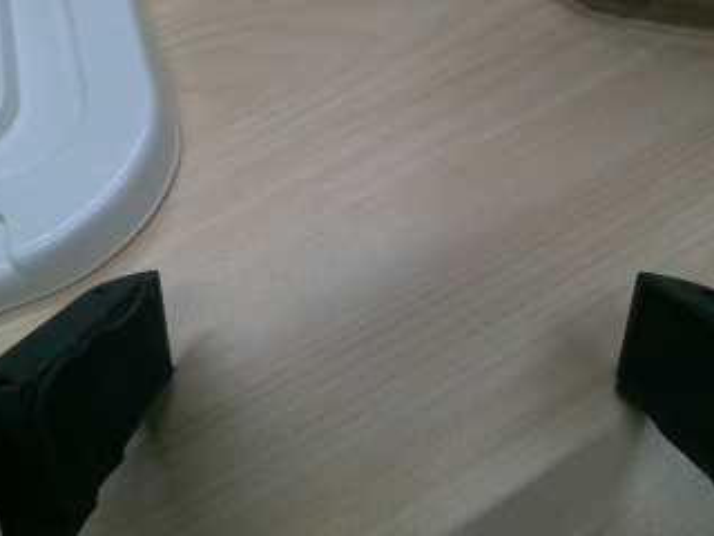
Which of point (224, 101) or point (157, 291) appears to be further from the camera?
point (224, 101)

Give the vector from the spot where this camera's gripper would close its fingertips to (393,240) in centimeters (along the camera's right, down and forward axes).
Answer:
(0.1, -1.4, 0.0)

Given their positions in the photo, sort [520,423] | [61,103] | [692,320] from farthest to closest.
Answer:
[61,103] → [520,423] → [692,320]

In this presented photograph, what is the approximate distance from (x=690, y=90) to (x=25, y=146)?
17.5cm

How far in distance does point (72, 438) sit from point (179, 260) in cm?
5.5

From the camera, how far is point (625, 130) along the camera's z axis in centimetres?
12.8

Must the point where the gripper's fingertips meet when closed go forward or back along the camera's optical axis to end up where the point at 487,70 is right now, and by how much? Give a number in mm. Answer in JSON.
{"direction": "forward", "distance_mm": 24}

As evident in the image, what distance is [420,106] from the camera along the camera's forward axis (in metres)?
0.131

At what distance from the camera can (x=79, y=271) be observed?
0.106 meters

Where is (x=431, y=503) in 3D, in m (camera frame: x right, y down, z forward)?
(0.014, 0.044, 0.090)

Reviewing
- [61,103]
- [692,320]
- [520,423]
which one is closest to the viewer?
[692,320]

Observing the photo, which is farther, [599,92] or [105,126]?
[599,92]

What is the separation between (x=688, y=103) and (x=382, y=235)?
0.094m

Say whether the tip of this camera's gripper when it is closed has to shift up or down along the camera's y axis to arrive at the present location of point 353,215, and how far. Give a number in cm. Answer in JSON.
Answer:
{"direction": "up", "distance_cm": 2.0}

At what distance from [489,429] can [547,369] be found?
0.018 metres

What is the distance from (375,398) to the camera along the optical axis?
0.322 ft

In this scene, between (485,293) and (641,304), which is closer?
(641,304)

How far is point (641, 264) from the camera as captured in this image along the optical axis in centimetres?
11.1

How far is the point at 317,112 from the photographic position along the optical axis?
0.130m

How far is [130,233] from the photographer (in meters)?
0.111

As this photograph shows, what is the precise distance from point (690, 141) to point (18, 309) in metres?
0.169

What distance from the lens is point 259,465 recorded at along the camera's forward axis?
0.304 feet

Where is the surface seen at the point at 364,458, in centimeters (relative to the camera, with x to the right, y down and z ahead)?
(0.2, 3.7, 9.3)

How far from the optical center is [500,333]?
0.104 metres

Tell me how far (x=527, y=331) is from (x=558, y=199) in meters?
0.036

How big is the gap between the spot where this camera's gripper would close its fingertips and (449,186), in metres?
0.032

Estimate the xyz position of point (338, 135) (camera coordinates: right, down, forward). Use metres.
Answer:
(-0.005, -0.035, 0.127)
